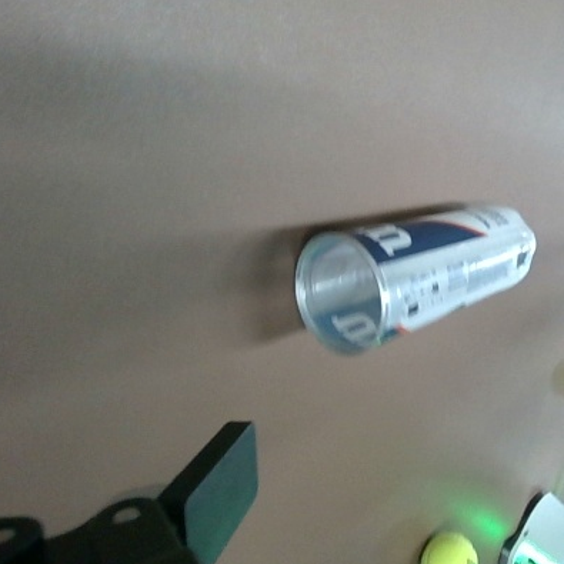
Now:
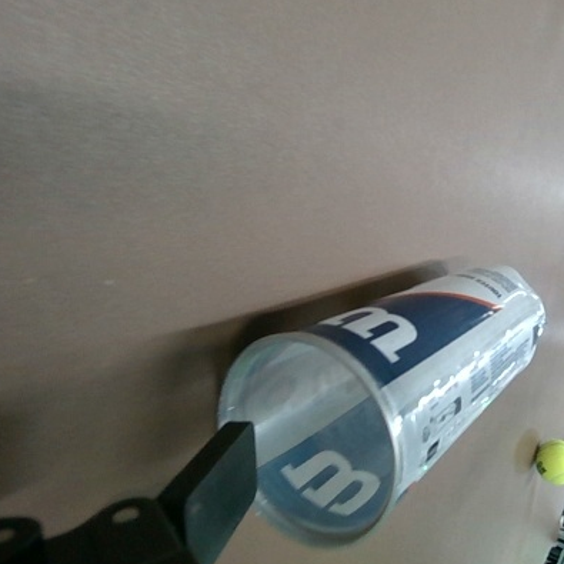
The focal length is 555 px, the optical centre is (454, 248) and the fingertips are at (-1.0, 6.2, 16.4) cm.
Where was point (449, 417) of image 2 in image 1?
[427, 294]
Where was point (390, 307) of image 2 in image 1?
[402, 225]
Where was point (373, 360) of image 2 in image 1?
[378, 254]
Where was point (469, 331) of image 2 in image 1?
[452, 246]
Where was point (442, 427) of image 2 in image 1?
[422, 299]
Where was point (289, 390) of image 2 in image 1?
[340, 272]
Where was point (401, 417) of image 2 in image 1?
[389, 286]
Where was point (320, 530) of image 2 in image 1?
[339, 347]
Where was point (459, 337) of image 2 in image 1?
[442, 248]
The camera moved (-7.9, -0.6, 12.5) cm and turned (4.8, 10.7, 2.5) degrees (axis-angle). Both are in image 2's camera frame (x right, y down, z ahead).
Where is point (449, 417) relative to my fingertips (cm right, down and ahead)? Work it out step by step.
Same point in image 1: (427, 294)
Lens distortion: small
Corrected for the turn = (427, 294) rotated by (-4.8, -10.7, -2.5) degrees = (323, 347)
Shift in x = 323 - 449 = -126 px
Pixels from centre = 323 - 454 = -131 px
Depth = (focal length * move right - pixels from centre * move ahead) / shift = (555 * (-7.9) - (-131) * 12.5) / (-126) = (-4384.5 - (-1637.5)) / (-126) = -2747 / (-126) = 21.8 cm
Right of the camera = (x - centre x) * depth / focal length = (449 - 454) * 21.8 / 555 = -0.2 cm
Down from the camera = (y - centre y) * depth / focal length = (417 - 248) * 21.8 / 555 = 6.6 cm
From the fingertips = (right, down, depth) - fingertips = (-0.2, 6.6, 21.8) - (-1.0, 6.2, 16.4) = (0.8, 0.4, 5.4) cm
Between the fingers? no
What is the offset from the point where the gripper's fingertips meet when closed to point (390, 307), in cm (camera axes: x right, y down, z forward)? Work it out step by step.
Same point in image 1: (402, 225)
Lens distortion: small
Corrected for the turn = (402, 225) rotated by (-4.8, -10.7, -2.5) degrees = (294, 276)
Shift in x = 294 - 390 = -96 px
Pixels from centre = 294 - 454 = -160 px
Depth = (focal length * move right - pixels from centre * move ahead) / shift = (555 * (-7.9) - (-160) * 12.5) / (-96) = (-4384.5 - (-2000)) / (-96) = -2384.5 / (-96) = 24.8 cm
Right of the camera = (x - centre x) * depth / focal length = (390 - 454) * 24.8 / 555 = -2.9 cm
Down from the camera = (y - centre y) * depth / focal length = (307 - 248) * 24.8 / 555 = 2.6 cm
From the fingertips = (right, down, depth) - fingertips = (-2.9, 2.6, 24.8) - (-1.0, 6.2, 16.4) = (-1.9, -3.6, 8.4) cm
Between the fingers? no
